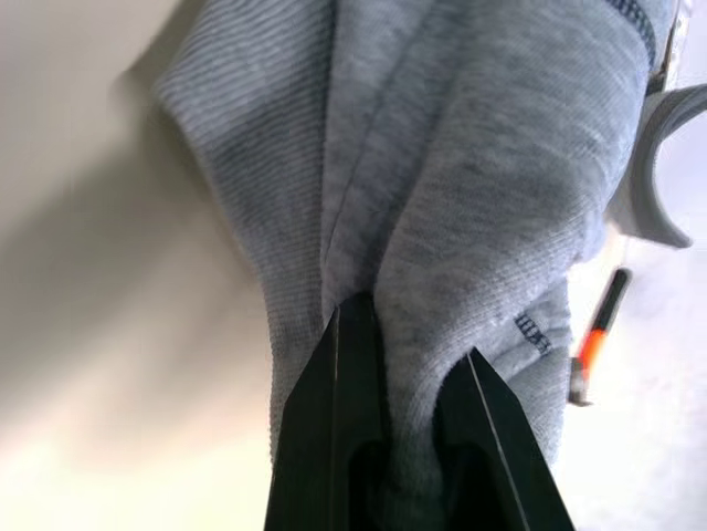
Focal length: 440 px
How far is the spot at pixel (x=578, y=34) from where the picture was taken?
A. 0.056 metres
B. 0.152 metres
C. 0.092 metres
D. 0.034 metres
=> C. 0.092 metres
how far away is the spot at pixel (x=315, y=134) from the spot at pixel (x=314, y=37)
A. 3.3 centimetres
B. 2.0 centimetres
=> B. 2.0 centimetres
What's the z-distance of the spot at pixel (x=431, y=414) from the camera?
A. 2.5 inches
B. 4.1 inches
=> A. 2.5 inches
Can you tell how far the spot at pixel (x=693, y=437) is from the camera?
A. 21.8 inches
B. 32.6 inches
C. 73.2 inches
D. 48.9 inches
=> A. 21.8 inches
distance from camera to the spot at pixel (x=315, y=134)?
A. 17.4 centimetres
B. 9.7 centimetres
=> B. 9.7 centimetres
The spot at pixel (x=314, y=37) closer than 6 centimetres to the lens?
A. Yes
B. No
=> B. No
